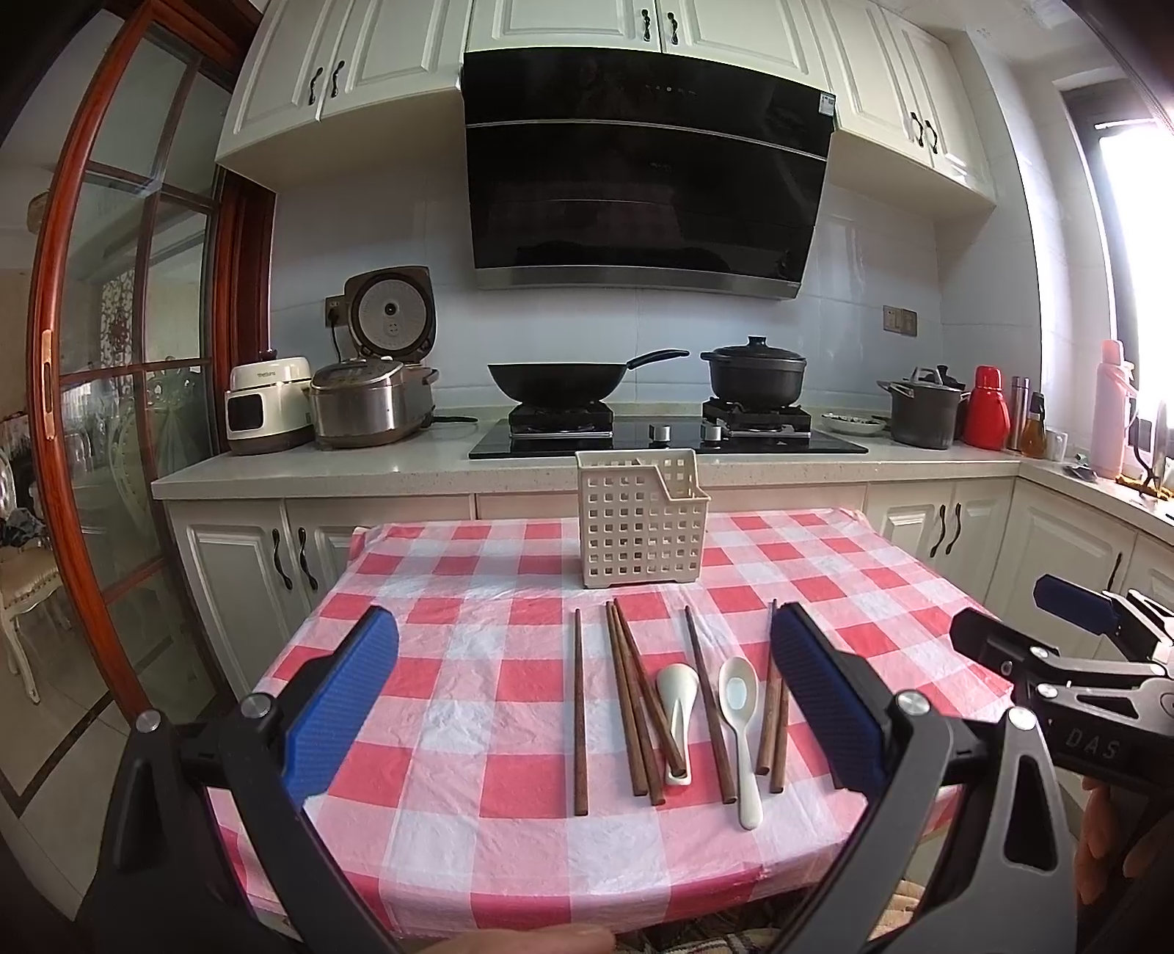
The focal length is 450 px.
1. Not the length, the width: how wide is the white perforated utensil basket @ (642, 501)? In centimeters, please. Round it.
15 cm
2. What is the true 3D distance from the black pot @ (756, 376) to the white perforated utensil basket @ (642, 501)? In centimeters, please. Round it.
59 cm
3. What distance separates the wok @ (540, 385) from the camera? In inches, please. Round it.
36 in
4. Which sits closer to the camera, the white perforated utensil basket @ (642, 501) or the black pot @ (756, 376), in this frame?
the white perforated utensil basket
